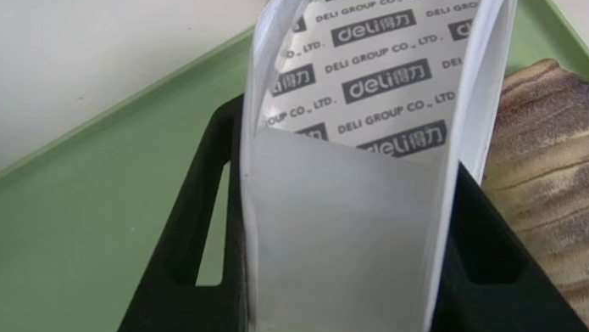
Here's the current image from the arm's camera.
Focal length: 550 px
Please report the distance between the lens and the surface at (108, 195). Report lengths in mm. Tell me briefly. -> I'd say 267 millimetres.
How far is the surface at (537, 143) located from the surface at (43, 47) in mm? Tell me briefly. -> About 247 millimetres apart.
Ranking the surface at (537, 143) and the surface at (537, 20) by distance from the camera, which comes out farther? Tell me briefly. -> The surface at (537, 20), I'd say.
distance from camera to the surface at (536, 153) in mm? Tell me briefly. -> 227 millimetres.
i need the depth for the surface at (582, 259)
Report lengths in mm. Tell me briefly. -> I'd say 219 millimetres.
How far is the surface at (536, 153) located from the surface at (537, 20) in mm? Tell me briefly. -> Roughly 90 millimetres.
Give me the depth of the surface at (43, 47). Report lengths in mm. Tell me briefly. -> Depth: 284 millimetres.
